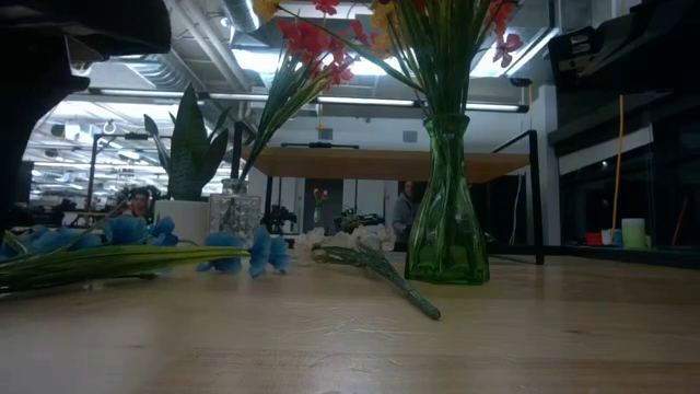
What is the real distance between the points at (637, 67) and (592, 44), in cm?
9.8
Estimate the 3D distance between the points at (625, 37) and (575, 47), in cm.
7.7
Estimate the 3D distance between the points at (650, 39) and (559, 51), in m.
0.11
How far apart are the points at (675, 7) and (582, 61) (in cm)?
8.7
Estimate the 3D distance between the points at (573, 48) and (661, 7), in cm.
7.3
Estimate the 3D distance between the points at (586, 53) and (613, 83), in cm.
11.0
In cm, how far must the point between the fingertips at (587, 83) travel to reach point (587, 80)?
0.3
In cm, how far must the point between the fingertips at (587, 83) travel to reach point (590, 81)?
0.4
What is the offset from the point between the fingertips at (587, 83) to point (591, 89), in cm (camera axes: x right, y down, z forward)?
0.1, 0.4, -0.2
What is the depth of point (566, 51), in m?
0.34
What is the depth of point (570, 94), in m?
0.34
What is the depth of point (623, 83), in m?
0.24
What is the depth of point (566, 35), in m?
0.32
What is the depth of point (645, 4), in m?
0.28
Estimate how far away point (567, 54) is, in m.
0.34
